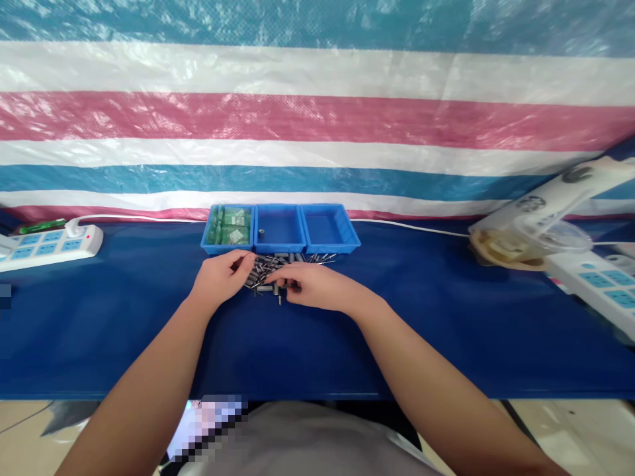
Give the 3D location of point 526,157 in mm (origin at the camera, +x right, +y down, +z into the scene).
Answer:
(323, -176, 446)

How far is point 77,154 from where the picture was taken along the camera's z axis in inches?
9.51

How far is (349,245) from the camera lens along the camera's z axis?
414 mm

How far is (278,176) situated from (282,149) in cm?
6.7

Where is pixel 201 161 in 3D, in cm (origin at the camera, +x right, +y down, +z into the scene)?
(-20.0, -18.0, 32.3)

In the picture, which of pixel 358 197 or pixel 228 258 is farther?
pixel 358 197

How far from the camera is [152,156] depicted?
0.953 feet

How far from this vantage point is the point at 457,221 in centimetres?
61.0

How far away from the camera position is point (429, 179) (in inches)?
17.92

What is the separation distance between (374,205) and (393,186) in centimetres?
6.9

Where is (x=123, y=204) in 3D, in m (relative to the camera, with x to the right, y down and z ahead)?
(-0.404, -0.095, 0.348)

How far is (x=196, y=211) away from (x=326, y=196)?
0.300 m

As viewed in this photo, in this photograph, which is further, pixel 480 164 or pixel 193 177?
pixel 480 164

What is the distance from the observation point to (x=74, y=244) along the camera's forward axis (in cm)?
29.9

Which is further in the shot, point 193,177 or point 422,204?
point 422,204

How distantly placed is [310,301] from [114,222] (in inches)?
19.66

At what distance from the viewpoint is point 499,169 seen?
0.457 m

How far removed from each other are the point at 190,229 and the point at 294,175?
0.291 meters

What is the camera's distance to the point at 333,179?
0.432 meters

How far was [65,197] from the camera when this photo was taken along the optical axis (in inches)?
11.92

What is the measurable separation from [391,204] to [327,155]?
8.45 inches
